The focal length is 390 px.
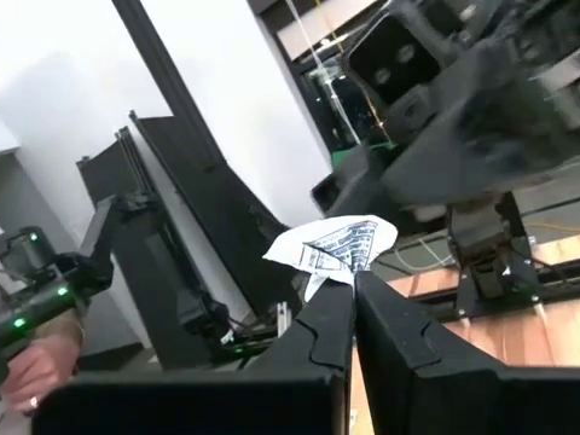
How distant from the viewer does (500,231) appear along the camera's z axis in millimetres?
540

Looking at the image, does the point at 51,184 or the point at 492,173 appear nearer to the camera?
the point at 492,173

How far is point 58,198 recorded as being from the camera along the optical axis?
3.722 m

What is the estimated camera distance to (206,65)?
3.498 metres

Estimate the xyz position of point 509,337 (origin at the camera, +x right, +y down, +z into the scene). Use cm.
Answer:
(30.6, 16.8, 52.2)

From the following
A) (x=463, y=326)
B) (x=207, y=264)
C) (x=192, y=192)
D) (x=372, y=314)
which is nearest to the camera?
(x=372, y=314)

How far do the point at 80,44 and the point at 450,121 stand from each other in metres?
3.719

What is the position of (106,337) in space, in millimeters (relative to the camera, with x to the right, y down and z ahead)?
(-1725, 1140, 3827)

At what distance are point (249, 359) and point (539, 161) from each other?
81.1 cm

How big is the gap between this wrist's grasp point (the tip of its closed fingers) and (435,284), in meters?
0.696

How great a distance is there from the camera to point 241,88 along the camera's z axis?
358.8cm

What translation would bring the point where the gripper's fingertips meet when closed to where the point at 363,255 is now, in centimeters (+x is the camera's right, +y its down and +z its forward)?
(0.2, -0.8, 0.1)

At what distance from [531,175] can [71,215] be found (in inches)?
163.29

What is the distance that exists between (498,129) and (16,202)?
447.2 cm

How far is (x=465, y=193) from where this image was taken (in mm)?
139

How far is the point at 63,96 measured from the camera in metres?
3.370

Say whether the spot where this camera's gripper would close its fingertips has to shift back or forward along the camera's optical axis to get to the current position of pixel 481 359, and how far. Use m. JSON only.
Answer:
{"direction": "back", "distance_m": 0.050}

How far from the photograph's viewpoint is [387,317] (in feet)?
0.245

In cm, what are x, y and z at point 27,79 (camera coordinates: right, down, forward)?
(-219.5, -116.1, 342.1)

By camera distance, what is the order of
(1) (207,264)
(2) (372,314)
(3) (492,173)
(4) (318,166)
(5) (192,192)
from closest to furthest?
(2) (372,314) < (3) (492,173) < (5) (192,192) < (1) (207,264) < (4) (318,166)

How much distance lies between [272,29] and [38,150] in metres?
2.363

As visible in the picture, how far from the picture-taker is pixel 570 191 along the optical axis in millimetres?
2636

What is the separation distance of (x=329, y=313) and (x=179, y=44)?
3791 mm

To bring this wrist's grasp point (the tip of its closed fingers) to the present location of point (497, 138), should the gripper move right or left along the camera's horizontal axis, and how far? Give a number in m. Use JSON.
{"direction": "right", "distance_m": 0.069}

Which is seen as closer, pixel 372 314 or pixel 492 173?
pixel 372 314

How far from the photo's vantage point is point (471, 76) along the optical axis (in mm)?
155
